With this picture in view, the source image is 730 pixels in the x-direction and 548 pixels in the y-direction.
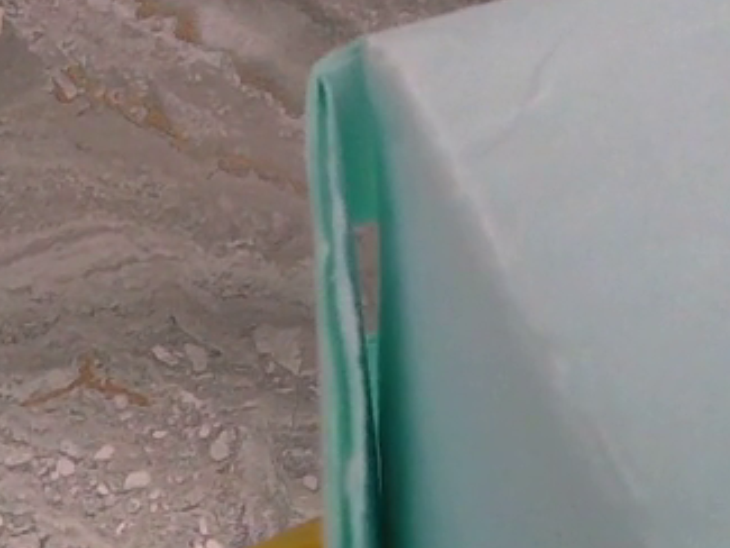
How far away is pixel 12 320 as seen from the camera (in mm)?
157

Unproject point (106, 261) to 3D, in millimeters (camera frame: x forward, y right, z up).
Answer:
(162, -47, 2)

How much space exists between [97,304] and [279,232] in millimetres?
36

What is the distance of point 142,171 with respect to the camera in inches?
6.51

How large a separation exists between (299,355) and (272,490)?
0.084ft

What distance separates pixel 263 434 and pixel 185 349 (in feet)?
0.07

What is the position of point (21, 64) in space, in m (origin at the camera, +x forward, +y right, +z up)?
(0.161, -0.063, 0.038)

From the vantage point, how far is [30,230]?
159mm

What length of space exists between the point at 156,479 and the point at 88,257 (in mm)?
42

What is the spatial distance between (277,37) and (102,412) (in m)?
0.08

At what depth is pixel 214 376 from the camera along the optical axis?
0.17 metres

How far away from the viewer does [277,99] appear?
0.17m

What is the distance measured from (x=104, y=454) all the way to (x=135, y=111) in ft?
0.21

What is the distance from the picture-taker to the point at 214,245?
0.17 m

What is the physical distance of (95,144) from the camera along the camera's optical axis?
16.3cm

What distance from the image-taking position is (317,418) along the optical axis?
17.1cm

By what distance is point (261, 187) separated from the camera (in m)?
0.17

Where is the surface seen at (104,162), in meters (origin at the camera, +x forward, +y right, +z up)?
(0.164, -0.048, 0.021)
